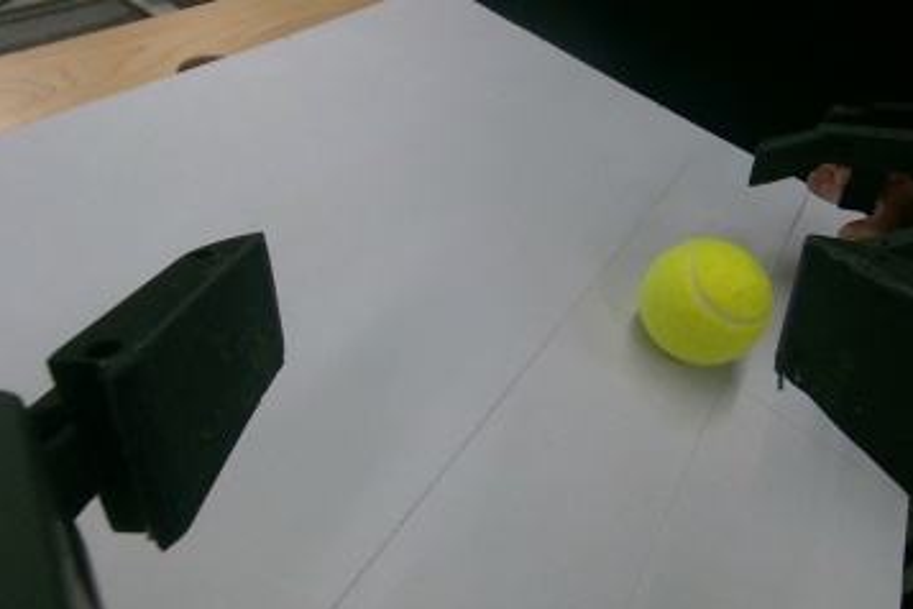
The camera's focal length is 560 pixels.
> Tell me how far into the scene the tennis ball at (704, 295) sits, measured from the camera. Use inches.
It's about 11 in away.
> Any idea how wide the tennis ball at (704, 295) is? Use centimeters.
6 cm, roughly.
